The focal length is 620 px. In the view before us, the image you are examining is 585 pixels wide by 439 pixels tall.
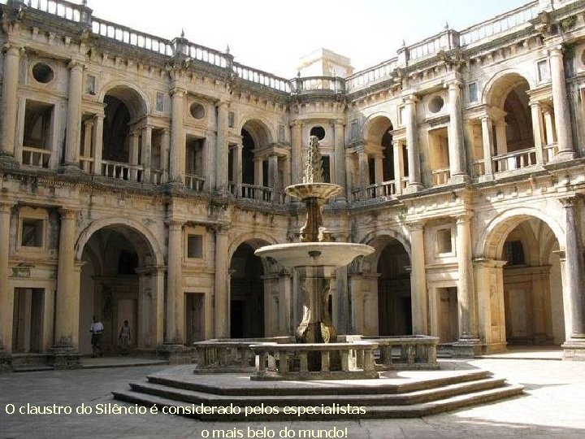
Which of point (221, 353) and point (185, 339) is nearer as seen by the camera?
point (221, 353)

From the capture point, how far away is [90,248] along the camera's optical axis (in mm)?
29719

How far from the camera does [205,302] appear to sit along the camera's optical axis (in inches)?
1054

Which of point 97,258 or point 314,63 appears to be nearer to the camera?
point 97,258

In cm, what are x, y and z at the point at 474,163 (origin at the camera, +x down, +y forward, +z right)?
(-232, 2595, 760)

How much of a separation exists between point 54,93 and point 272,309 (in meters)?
13.9

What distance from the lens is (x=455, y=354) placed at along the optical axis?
24578 millimetres

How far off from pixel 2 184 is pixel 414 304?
16.8 m

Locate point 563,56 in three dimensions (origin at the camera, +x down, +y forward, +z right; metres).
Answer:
(-6.12, 23.39, 10.18)

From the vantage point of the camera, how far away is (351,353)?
569 inches

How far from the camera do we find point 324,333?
15.0 metres

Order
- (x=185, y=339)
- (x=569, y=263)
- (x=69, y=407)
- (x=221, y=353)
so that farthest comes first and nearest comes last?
(x=185, y=339)
(x=569, y=263)
(x=221, y=353)
(x=69, y=407)

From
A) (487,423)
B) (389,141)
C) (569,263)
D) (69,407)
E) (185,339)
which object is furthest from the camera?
(389,141)

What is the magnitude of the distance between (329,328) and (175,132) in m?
14.5

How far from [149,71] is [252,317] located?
587 inches

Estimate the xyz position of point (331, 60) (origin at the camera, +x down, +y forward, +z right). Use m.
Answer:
(-11.46, 44.94, 2.84)

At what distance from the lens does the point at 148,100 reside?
2647 cm

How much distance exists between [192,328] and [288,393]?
53.1ft

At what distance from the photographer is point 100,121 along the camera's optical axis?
24938 mm

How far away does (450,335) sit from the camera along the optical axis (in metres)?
26.6

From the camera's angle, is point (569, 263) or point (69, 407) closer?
point (69, 407)

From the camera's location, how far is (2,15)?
22.4 meters

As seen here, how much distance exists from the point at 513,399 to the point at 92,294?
72.3 ft
